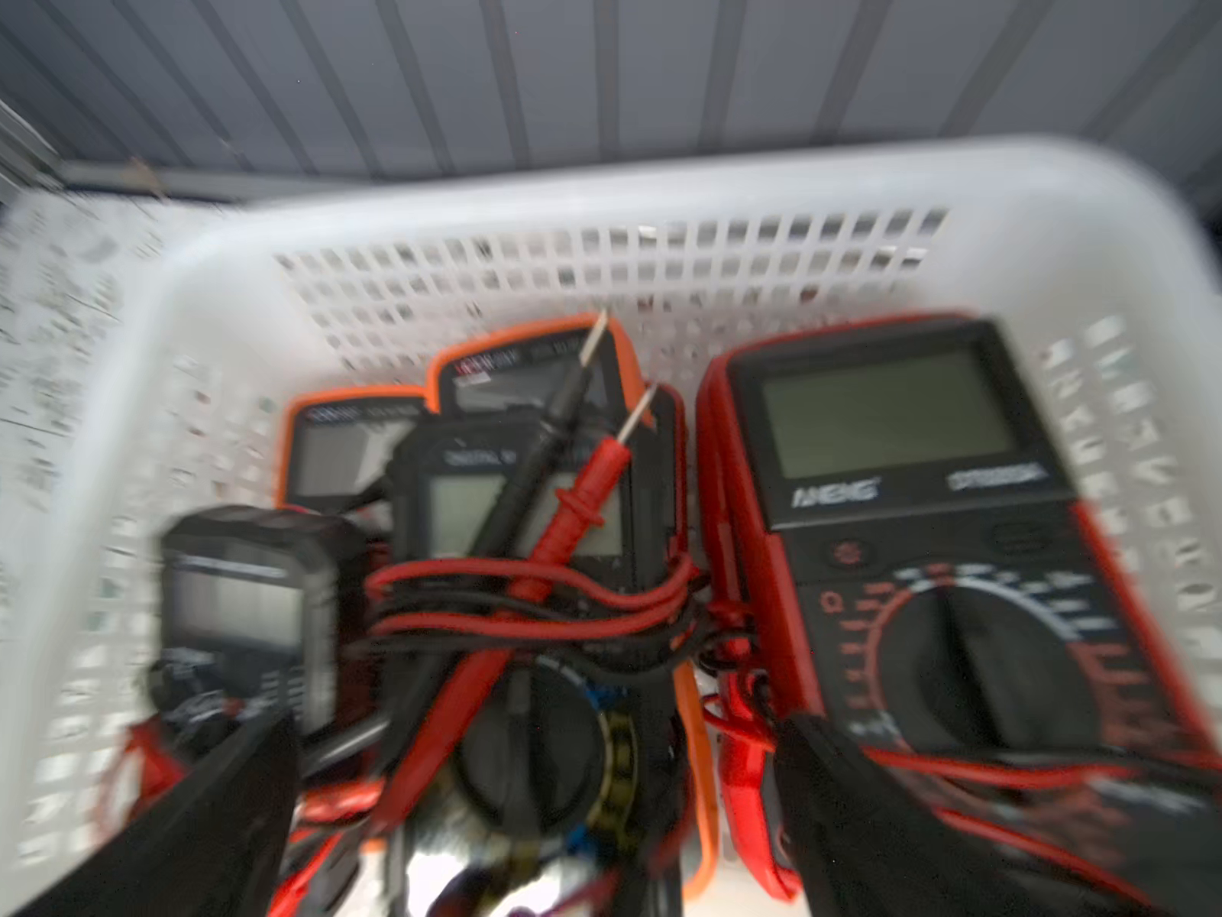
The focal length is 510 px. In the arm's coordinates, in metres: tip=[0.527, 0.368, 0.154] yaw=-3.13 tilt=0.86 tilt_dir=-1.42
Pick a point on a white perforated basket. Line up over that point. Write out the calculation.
White perforated basket: at (624, 183)
Going straight down, the gripper lands at: (576, 723)
Offset right in the picture ≈ 0.021 m
Offset up in the picture ≈ 0.164 m
Picture right, in the arm's axes = (cos(yaw), sin(yaw)) = (cos(-3.13), sin(-3.13)) = (-1.000, -0.012)
Picture up, in the arm's axes = (-sin(yaw), cos(yaw)) = (0.012, -1.000)
Move = offset right · picture right + offset up · picture up = 0.021 · (-1.000, -0.012) + 0.164 · (0.012, -1.000) = (-0.019, -0.164) m
Goal = tip + move = (0.527, 0.368) + (-0.019, -0.164) = (0.508, 0.204) m
Length of the move = √((-0.019)² + (-0.164)²) = 0.165 m
Already lined up (within 0.02 m)? 0.165 ≥ 0.02, so no
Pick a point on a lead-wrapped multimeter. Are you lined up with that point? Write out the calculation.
Lead-wrapped multimeter: at (528, 762)
Going straight down, the gripper lands at: (576, 723)
Offset right in the picture ≈ -0.014 m
Offset up in the picture ≈ -0.010 m
Picture right, in the arm's axes = (cos(yaw), sin(yaw)) = (cos(-3.13), sin(-3.13)) = (-1.000, -0.012)
Picture up, in the arm's axes = (-sin(yaw), cos(yaw)) = (0.012, -1.000)
Move = offset right · picture right + offset up · picture up = -0.014 · (-1.000, -0.012) + (-0.010) · (0.012, -1.000) = (0.014, 0.010) m
Goal = tip + move = (0.527, 0.368) + (0.014, 0.010) = (0.541, 0.378) m
Length of the move = √(0.014² + 0.010²) = 0.017 m
Lined up (within 0.02 m)? 0.017 < 0.02, so yes
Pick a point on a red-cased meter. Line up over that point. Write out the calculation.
Red-cased meter: at (926, 555)
Going straight down, the gripper lands at: (576, 723)
Offset right in the picture ≈ 0.091 m
Offset up in the picture ≈ 0.038 m
Picture right, in the arm's axes = (cos(yaw), sin(yaw)) = (cos(-3.13), sin(-3.13)) = (-1.000, -0.012)
Picture up, in the arm's axes = (-sin(yaw), cos(yaw)) = (0.012, -1.000)
Move = offset right · picture right + offset up · picture up = 0.091 · (-1.000, -0.012) + 0.038 · (0.012, -1.000) = (-0.091, -0.039) m
Goal = tip + move = (0.527, 0.368) + (-0.091, -0.039) = (0.436, 0.329) m
Length of the move = √((-0.091)² + (-0.039)²) = 0.099 m
Already lined up (within 0.02 m)? 0.099 ≥ 0.02, so no
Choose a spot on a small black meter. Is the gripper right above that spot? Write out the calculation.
Small black meter: at (253, 604)
Going straight down, the gripper lands at: (576, 723)
Offset right in the picture ≈ -0.093 m
Offset up in the picture ≈ 0.028 m
Picture right, in the arm's axes = (cos(yaw), sin(yaw)) = (cos(-3.13), sin(-3.13)) = (-1.000, -0.012)
Picture up, in the arm's axes = (-sin(yaw), cos(yaw)) = (0.012, -1.000)
Move = offset right · picture right + offset up · picture up = -0.093 · (-1.000, -0.012) + 0.028 · (0.012, -1.000) = (0.093, -0.027) m
Goal = tip + move = (0.527, 0.368) + (0.093, -0.027) = (0.620, 0.341) m
Length of the move = √(0.093² + (-0.027)²) = 0.097 m
Lined up (within 0.02 m)? 0.097 ≥ 0.02, so no
